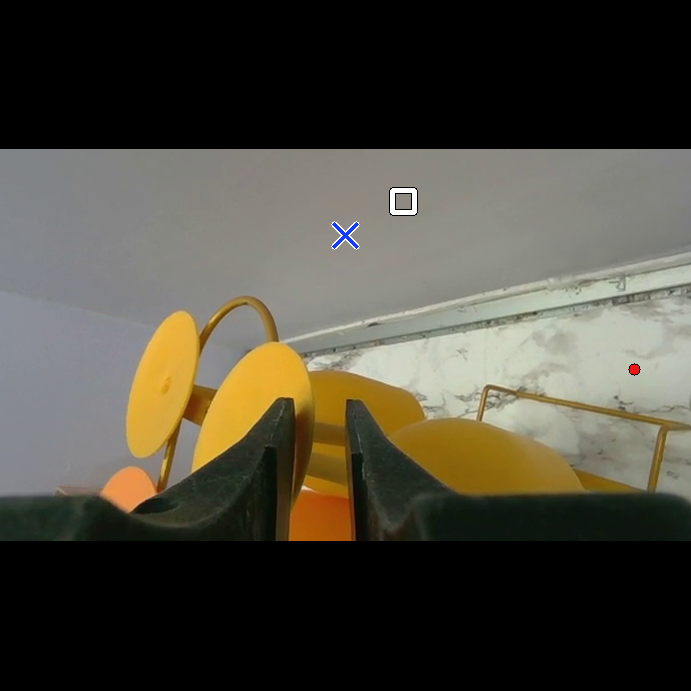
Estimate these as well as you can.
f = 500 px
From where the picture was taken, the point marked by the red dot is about 40.1 cm away.
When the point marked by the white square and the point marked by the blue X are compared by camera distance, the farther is the point marked by the blue X.
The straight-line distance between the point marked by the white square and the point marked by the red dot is 23.1 cm.
